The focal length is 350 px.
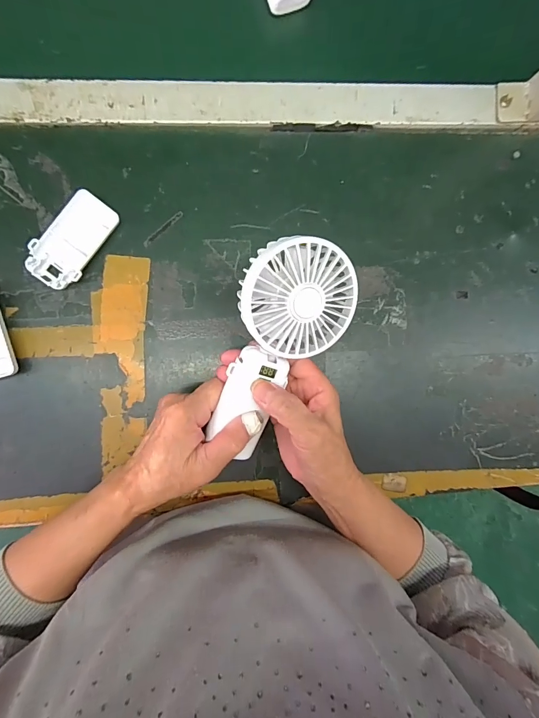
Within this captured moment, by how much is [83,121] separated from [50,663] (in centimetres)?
44.5

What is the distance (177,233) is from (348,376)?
23.7cm

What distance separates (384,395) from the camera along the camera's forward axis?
0.386 meters

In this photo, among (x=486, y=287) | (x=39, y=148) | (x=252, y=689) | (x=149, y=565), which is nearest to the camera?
(x=252, y=689)

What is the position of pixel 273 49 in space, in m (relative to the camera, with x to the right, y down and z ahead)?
(0.006, -0.480, 0.549)

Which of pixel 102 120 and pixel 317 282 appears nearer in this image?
pixel 317 282

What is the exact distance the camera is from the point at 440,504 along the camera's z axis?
1138 millimetres

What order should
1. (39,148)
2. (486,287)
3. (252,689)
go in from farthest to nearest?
(486,287) > (39,148) > (252,689)

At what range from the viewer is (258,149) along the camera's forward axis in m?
0.367

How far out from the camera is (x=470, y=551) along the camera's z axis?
1149 millimetres

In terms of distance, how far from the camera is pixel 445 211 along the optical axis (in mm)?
386

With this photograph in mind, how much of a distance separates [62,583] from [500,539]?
4.359 ft

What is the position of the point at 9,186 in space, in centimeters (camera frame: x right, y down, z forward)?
(-25.7, -17.0, 34.8)

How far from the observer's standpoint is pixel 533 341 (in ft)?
1.308

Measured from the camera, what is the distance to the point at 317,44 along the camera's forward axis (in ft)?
1.769

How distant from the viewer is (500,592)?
1.145 meters

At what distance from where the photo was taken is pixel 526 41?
0.429m

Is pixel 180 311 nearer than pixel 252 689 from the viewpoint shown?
No

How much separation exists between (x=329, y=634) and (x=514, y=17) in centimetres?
68.0

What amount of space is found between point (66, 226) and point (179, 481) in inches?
10.61

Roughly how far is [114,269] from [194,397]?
0.178m

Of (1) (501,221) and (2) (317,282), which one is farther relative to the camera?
(1) (501,221)

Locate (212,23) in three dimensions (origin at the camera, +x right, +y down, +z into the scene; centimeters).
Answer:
(-8.4, -49.2, 51.8)
